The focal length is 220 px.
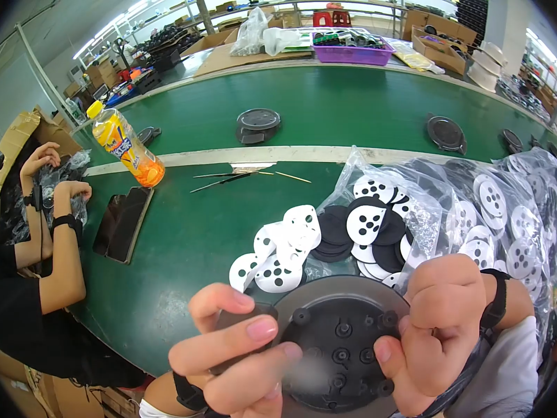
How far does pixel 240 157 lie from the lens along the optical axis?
389 mm

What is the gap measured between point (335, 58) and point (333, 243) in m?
0.561

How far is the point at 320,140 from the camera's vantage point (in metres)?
0.650

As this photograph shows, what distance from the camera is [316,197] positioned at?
319 millimetres

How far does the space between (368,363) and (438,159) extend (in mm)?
340

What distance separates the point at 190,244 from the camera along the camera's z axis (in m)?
0.311

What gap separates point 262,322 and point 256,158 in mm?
331

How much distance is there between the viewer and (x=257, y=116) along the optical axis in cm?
42.3

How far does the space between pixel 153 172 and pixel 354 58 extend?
2.047 ft

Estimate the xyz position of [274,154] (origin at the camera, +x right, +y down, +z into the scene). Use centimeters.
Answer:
(-0.8, -9.8, 37.6)

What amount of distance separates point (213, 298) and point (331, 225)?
8.78 inches

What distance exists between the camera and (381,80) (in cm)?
55.9

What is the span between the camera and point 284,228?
0.284 m

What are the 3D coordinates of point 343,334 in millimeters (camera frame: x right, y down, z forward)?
(33, 64, 92)

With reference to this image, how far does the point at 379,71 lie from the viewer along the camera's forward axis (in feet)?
1.839

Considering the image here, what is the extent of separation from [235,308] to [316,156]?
315mm

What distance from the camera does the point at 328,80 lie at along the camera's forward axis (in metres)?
0.637

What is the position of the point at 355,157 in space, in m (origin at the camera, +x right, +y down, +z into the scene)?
(0.104, -0.068, 0.269)
